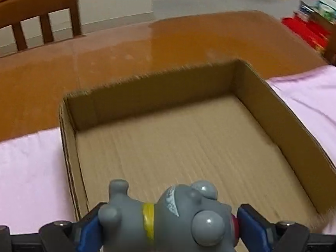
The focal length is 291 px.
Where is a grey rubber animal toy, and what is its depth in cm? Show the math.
Location: (174, 224)
Opposite edges: (100, 228), (235, 231)
Size in pixels = √((235 − 100)² + (231 − 228)²) = 135 px
Physical size ≈ 6.0 cm
Depth = focal length × physical size ÷ size in pixels = 291 × 6.0 ÷ 135 = 12.9 cm
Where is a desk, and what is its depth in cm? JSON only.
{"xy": [22, 72], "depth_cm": 47.0}
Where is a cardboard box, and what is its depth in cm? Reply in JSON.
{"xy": [178, 127], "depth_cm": 38.1}
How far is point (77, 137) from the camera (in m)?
0.360
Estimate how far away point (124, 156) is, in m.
0.345
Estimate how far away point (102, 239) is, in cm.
12.4
